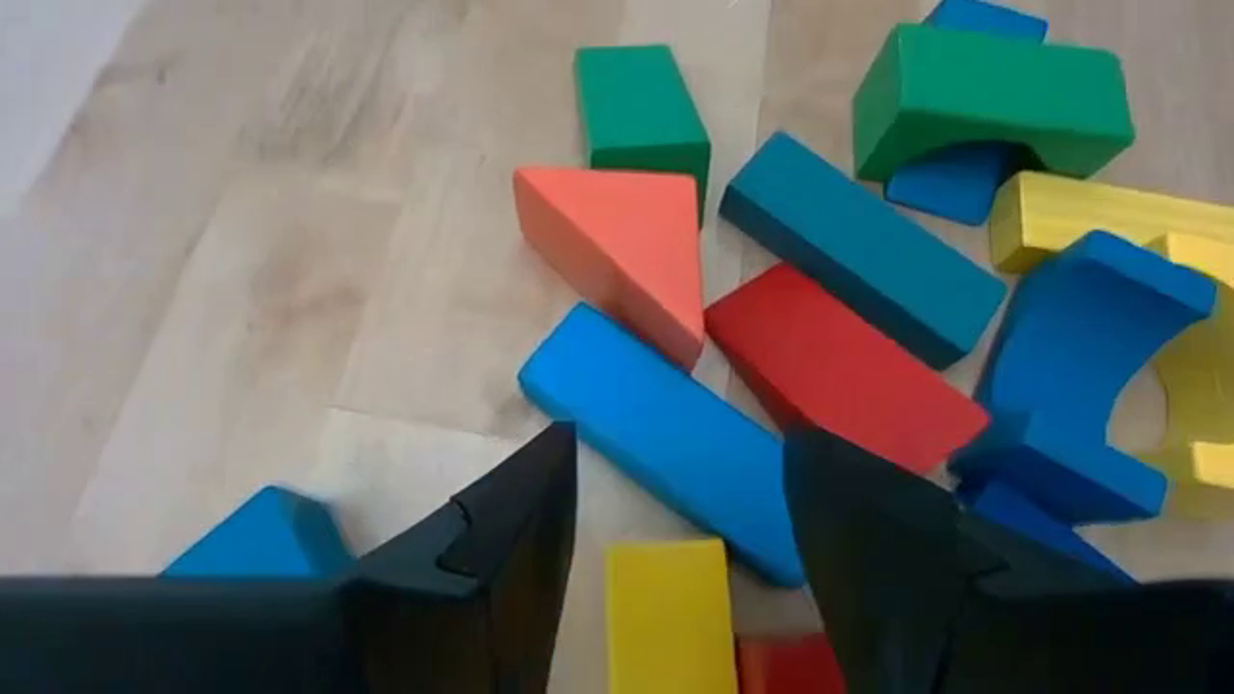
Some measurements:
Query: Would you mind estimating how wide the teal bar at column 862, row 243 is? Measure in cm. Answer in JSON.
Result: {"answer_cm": 2.7}
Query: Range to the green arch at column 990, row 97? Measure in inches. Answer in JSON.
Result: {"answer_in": 6.1}
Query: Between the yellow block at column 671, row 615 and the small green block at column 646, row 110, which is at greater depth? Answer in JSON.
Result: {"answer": "small green block"}
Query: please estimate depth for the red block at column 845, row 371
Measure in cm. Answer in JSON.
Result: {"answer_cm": 14.3}
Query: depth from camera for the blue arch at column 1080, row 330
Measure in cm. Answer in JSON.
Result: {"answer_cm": 14.8}
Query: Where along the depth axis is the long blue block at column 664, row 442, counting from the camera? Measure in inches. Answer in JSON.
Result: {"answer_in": 5.3}
